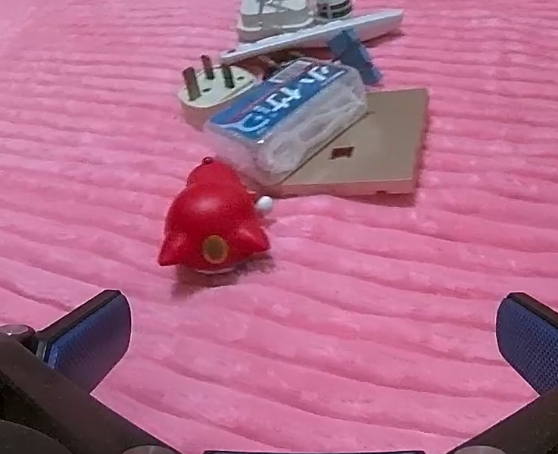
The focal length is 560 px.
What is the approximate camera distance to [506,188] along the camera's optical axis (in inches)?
11.38

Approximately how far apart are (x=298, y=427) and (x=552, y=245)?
0.150 metres

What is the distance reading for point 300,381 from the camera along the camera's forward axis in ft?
0.732

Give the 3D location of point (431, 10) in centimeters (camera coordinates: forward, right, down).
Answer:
(44.3, 12.9, -18.1)

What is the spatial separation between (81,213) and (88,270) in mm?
48

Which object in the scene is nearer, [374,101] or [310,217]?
[310,217]

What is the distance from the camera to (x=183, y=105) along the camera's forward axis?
37.1cm

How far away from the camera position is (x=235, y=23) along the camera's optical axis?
0.474m

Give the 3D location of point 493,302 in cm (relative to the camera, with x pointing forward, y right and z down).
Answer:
(23.8, 9.4, 3.5)

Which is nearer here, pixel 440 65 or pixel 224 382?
pixel 224 382

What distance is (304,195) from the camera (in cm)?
30.4

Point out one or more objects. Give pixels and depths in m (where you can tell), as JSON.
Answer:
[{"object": "flat tan board", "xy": [376, 153], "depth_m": 0.305}, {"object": "blue-labelled clear pack", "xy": [289, 115]}, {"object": "red toy", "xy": [213, 233], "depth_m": 0.253}]

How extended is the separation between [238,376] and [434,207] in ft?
0.438

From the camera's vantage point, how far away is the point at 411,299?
0.246 meters

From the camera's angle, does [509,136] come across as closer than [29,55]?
Yes

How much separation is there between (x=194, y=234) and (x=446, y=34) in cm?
27.9

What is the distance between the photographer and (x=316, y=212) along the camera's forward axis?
29.3 centimetres

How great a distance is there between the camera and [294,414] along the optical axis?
0.214 meters
